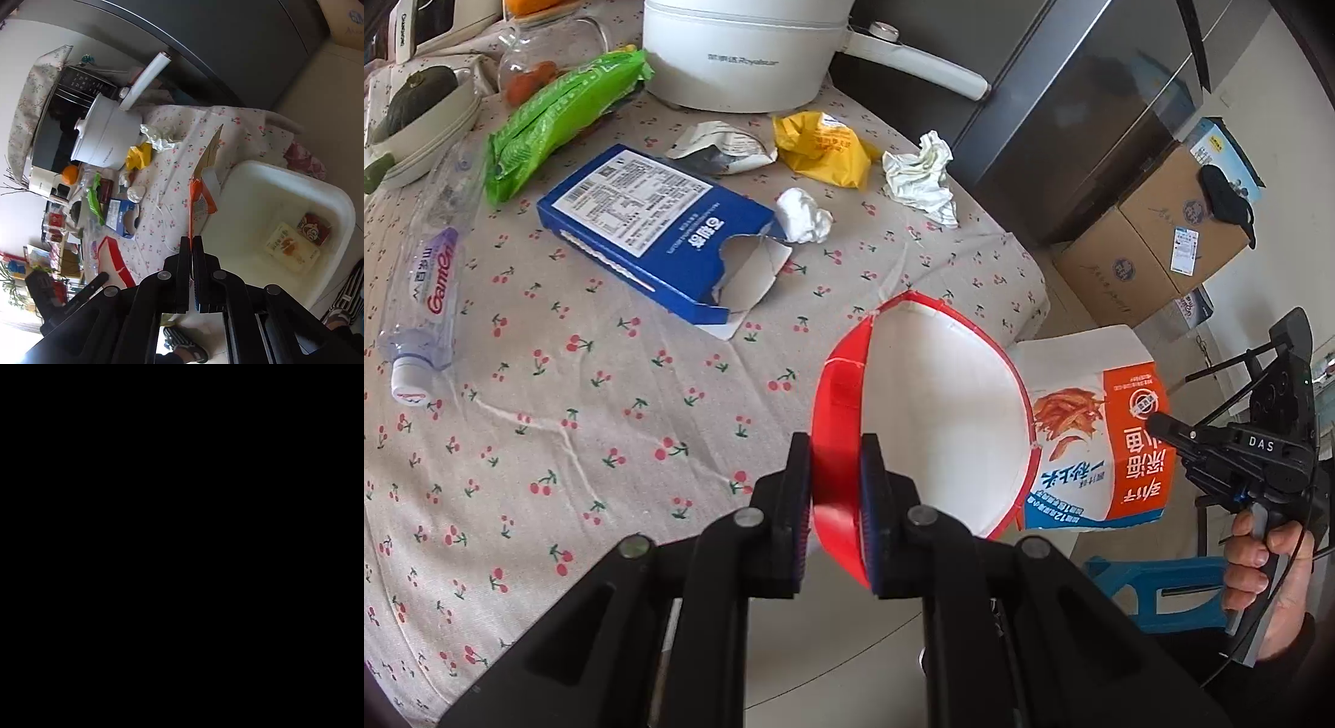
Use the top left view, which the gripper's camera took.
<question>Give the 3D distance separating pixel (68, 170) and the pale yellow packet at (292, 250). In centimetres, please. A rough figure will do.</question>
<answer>80 centimetres.</answer>
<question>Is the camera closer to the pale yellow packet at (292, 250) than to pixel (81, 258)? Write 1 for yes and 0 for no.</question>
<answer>1</answer>
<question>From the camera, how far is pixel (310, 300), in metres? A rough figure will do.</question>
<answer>0.27 metres.</answer>
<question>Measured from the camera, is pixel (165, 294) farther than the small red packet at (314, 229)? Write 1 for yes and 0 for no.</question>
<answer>0</answer>
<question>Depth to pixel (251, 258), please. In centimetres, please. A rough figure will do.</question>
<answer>42 centimetres.</answer>
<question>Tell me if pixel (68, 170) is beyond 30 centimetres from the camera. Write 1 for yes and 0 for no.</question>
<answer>1</answer>
